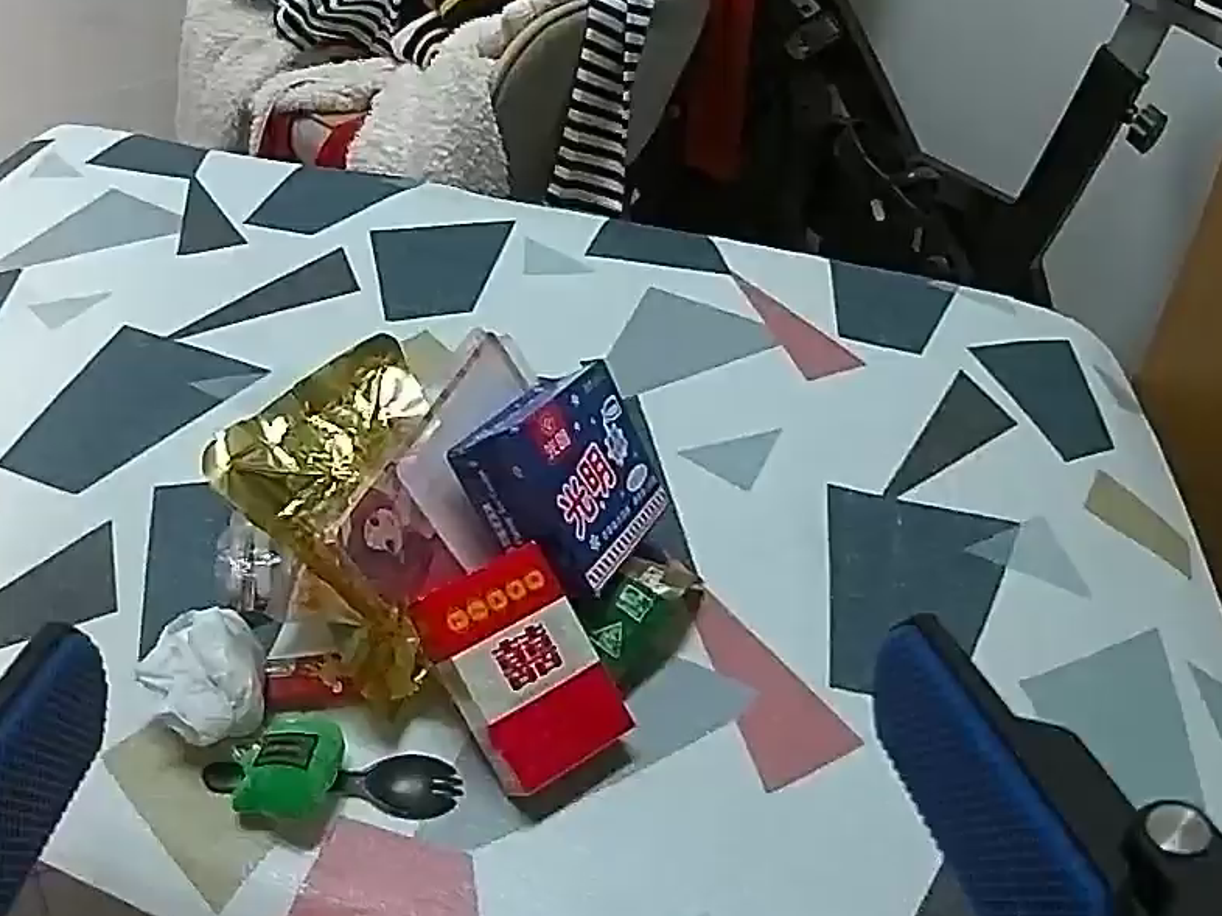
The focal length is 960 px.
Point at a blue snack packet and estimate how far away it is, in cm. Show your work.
Location: (565, 473)
Endpoints: (518, 400), (621, 570)
Apparent span = √((621 − 518)² + (570 − 400)²) = 199 px
Actual span ≈ 8.7 cm
Distance from the camera = focal length × actual span / apparent span = 960 × 8.7 / 199 = 42.0 cm
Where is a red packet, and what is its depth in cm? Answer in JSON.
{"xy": [512, 657], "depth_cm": 35.9}
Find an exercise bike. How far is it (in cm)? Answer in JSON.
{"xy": [815, 87], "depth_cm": 123.5}
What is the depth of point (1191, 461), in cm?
59.4
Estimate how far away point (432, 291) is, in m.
0.66
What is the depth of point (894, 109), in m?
1.13
